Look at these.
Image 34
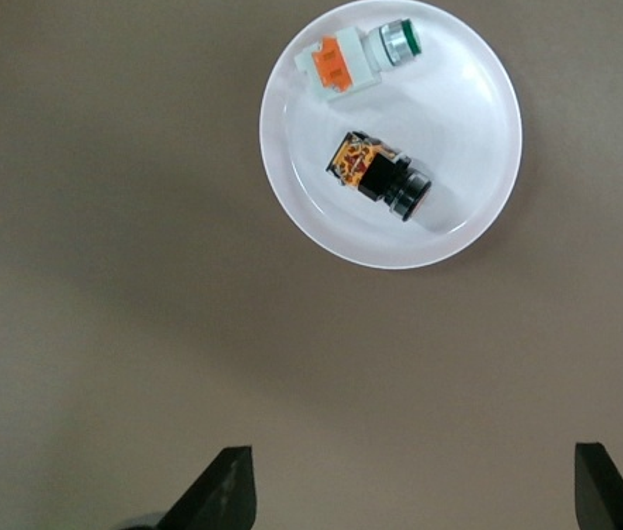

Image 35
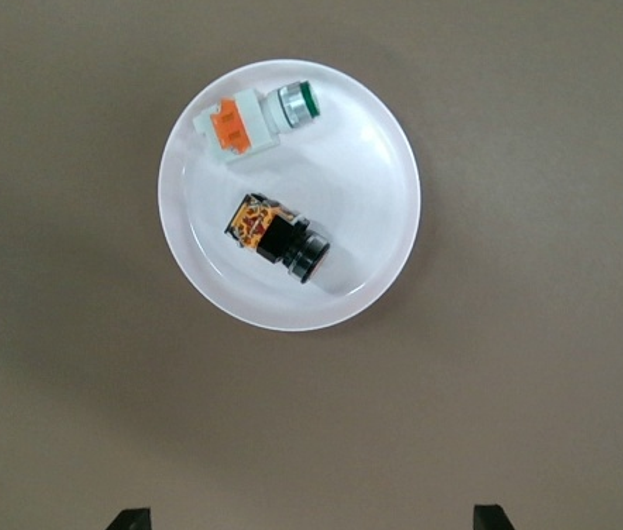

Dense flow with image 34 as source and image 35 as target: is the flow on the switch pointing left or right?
left

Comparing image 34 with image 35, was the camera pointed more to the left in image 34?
yes

